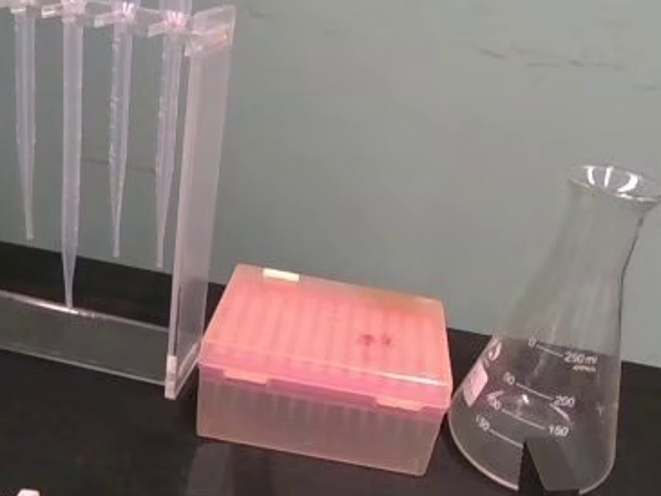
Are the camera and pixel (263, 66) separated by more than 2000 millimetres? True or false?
false
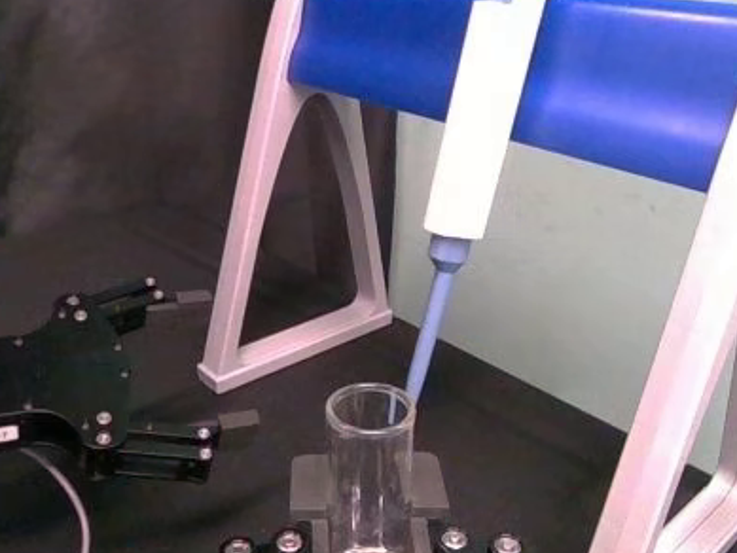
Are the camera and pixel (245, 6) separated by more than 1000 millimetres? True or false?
false
